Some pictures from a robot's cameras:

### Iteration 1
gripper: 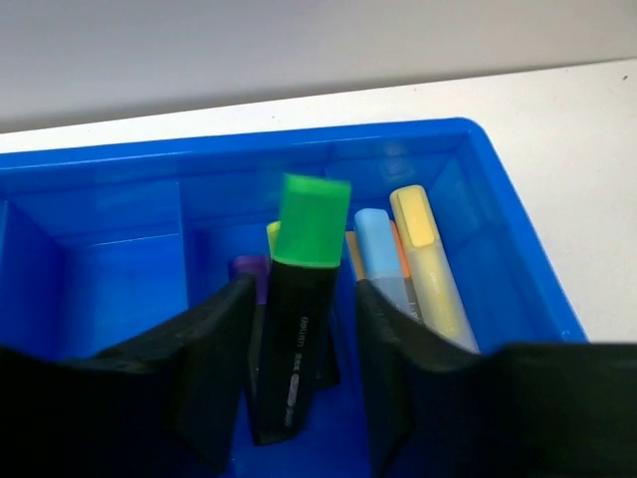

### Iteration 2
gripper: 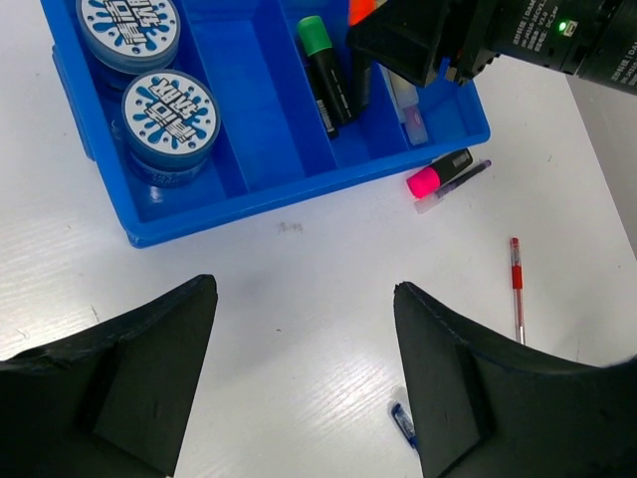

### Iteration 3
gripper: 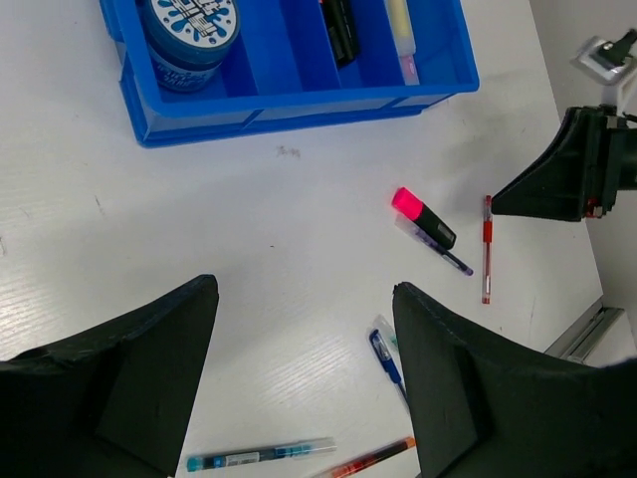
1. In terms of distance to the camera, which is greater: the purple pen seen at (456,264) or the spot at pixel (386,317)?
the purple pen seen at (456,264)
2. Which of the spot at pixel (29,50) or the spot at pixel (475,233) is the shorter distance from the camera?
the spot at pixel (29,50)
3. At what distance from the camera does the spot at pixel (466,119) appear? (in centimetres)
about 53.9 cm
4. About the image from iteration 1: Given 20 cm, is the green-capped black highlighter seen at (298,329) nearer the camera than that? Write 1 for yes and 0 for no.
1
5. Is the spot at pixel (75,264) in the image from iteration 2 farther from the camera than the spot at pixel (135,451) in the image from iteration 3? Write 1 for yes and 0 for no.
1
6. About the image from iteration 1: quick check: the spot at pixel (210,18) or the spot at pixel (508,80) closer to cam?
the spot at pixel (210,18)
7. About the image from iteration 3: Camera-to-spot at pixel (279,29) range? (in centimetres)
about 38.5 cm
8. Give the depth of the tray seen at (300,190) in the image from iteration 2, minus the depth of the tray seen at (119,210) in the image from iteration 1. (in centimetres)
6.6 cm
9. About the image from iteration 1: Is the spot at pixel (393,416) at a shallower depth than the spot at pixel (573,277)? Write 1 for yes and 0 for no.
1
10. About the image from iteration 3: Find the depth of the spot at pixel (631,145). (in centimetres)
about 33.2 cm
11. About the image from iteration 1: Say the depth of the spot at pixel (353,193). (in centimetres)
about 25.3 cm
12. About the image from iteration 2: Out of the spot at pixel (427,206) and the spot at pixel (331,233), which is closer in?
the spot at pixel (331,233)
